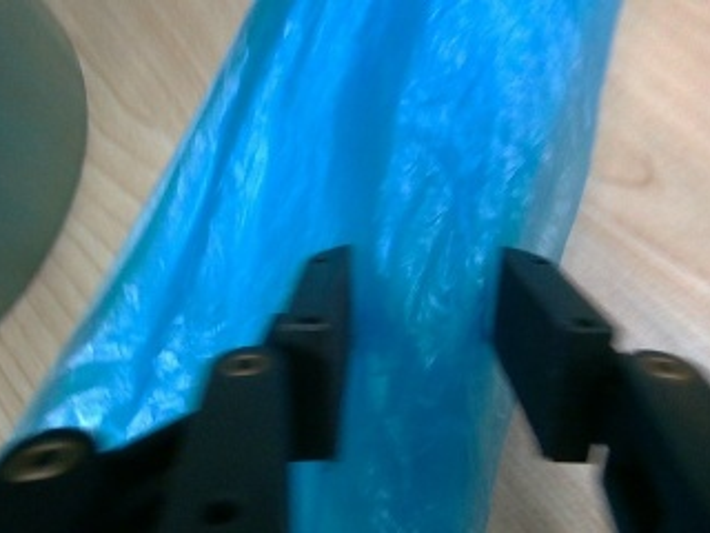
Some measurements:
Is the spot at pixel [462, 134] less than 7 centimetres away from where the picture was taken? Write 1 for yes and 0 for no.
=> 0
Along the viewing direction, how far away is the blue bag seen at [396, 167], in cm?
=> 11.1 centimetres.
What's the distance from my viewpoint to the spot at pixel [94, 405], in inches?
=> 4.0 inches.
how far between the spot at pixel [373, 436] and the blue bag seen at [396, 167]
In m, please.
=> 0.059 metres.
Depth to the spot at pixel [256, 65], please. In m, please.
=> 0.129 metres.
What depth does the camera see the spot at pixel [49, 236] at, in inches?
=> 5.4 inches.
